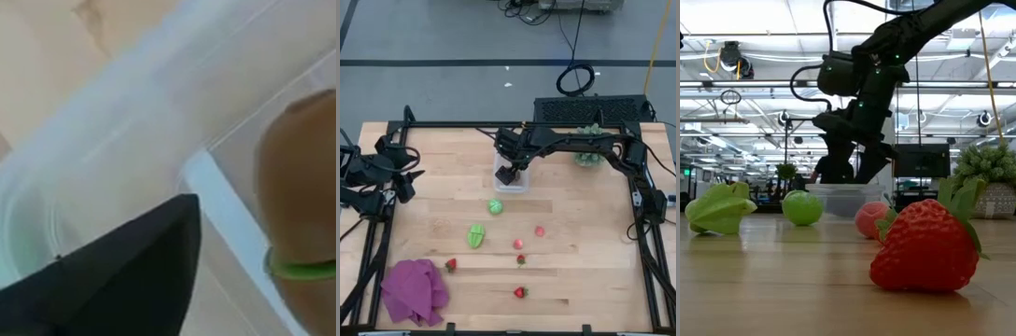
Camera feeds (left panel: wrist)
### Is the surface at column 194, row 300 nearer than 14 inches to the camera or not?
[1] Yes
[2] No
1

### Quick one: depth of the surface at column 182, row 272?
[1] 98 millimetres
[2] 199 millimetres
1

